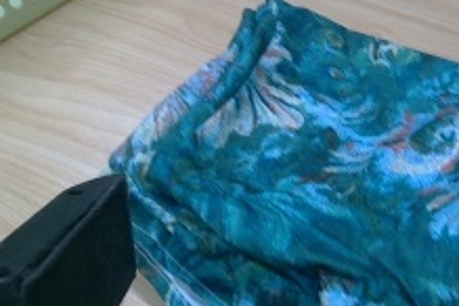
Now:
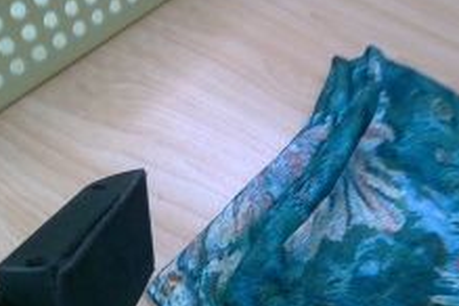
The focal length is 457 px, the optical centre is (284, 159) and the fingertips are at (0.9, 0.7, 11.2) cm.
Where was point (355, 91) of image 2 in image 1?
[257, 25]
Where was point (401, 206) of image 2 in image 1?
[300, 110]
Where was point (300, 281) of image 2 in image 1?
[212, 161]
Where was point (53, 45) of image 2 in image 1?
out of view
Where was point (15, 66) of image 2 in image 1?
out of view
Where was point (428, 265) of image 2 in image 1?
[323, 148]
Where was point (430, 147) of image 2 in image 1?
[325, 67]
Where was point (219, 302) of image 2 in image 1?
[143, 181]
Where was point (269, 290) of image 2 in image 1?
[183, 163]
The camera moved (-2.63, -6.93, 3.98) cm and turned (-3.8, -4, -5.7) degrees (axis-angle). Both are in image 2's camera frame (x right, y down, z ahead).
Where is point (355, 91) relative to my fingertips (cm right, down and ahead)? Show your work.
In image 1: (257, 25)
Lens distortion: small
Corrected for the turn = (257, 25) rotated by (3.8, 4, 5.7) degrees = (304, -9)
Parallax in y = -9 - 91 = -100 px
Pixels from centre = -9 - 159 = -168 px
Depth = (focal length * move down - pixels from centre * move ahead) / parallax = (457 * (-6.93) - (-168) * 3.98) / (-100) = (-3167.01 - (-668.64)) / (-100) = -2498.37 / (-100) = 25.0 cm
Right of the camera = (x - centre x) * depth / focal length = (355 - 284) * 25.0 / 457 = 3.9 cm
Down from the camera = (y - centre y) * depth / focal length = (91 - 159) * 25.0 / 457 = -3.7 cm
Offset = (right, down, depth) - fingertips = (3.9, -3.7, 25.0) - (0.9, 0.7, 11.2) = (3.0, -4.4, 13.8) cm
Would closing now pinch that exact spot? no
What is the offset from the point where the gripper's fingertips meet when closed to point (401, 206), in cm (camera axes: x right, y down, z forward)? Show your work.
In image 1: (300, 110)
Lens distortion: small
Corrected for the turn = (300, 110) rotated by (3.8, 4, 5.7) degrees = (339, 82)
Parallax in y = 82 - 206 = -124 px
Pixels from centre = 82 - 159 = -77 px
Depth = (focal length * move down - pixels from centre * move ahead) / parallax = (457 * (-6.93) - (-77) * 3.98) / (-124) = (-3167.01 - (-306.46)) / (-124) = -2860.55 / (-124) = 23.1 cm
Right of the camera = (x - centre x) * depth / focal length = (401 - 284) * 23.1 / 457 = 5.9 cm
Down from the camera = (y - centre y) * depth / focal length = (206 - 159) * 23.1 / 457 = 2.4 cm
Offset = (right, down, depth) - fingertips = (5.9, 2.4, 23.1) - (0.9, 0.7, 11.2) = (5.0, 1.7, 11.9) cm
Would closing now pinch that exact spot? no
